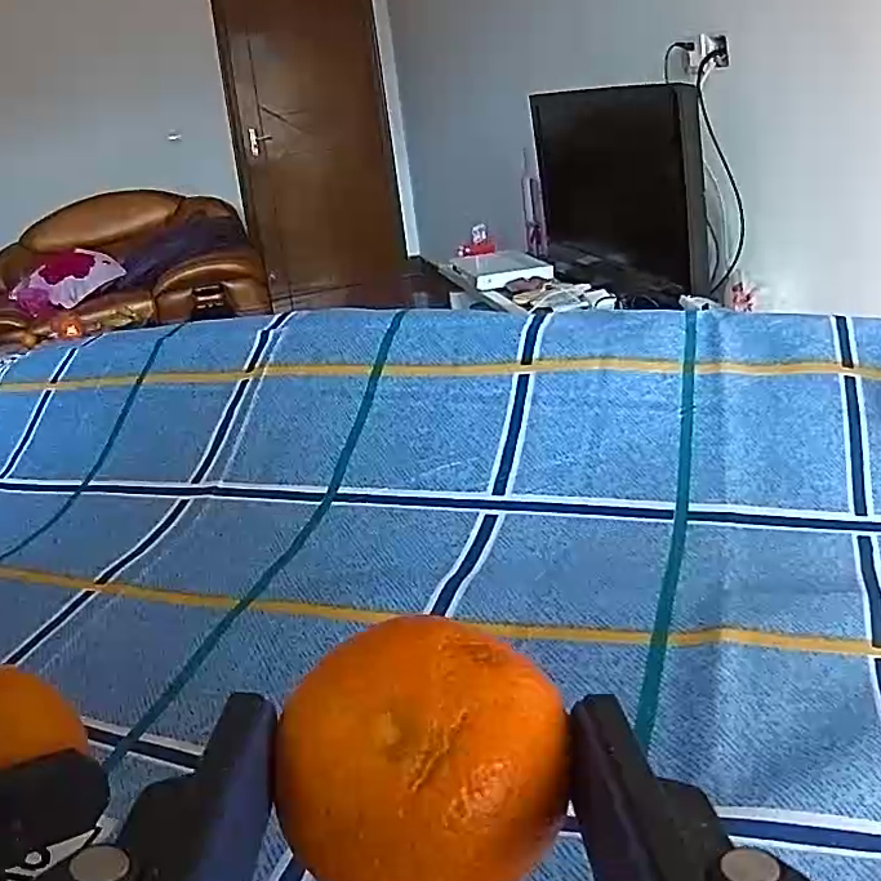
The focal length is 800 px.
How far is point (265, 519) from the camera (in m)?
0.361
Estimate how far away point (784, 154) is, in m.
1.300
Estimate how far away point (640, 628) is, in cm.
25.8
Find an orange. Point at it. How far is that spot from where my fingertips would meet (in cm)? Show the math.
Where the fingertips would meet: at (423, 728), depth ≈ 12.9 cm
Orange: at (418, 764), depth ≈ 10.3 cm
Ahead = object depth − fingertip depth = 10.3 − 12.9 = -2.6 cm
Right of the fingertips ≈ -0.1 cm
Down from the fingertips ≈ -0.2 cm
Total distance = √(ahead² + right² + down²) = √((-2.6)² + (-0.1)² + (-0.2)²) = 2.6 cm
